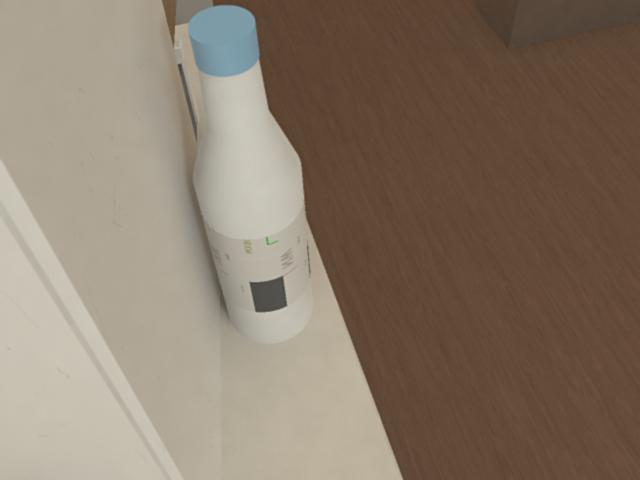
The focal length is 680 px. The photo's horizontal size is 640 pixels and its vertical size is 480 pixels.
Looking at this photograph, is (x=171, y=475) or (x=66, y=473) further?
(x=171, y=475)

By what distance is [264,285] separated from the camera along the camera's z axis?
41.0 cm

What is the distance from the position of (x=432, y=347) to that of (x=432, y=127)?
613 millimetres

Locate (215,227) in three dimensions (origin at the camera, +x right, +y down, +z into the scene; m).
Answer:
(-0.058, -0.007, 0.376)

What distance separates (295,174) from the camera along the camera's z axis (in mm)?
366

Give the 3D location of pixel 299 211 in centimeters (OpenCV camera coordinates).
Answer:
(-1.2, -1.6, 38.5)

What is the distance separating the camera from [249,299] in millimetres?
423

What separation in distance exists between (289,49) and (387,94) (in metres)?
0.33

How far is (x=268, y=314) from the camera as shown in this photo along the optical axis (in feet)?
1.43

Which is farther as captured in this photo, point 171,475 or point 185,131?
point 185,131

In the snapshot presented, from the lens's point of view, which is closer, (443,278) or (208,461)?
(208,461)

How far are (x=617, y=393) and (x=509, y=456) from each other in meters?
0.24

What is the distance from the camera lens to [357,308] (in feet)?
4.45

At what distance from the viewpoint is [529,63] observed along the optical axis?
180.9 centimetres

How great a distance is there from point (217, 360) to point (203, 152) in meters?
0.15

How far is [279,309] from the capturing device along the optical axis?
1.425 feet

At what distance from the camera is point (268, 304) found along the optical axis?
0.43 metres
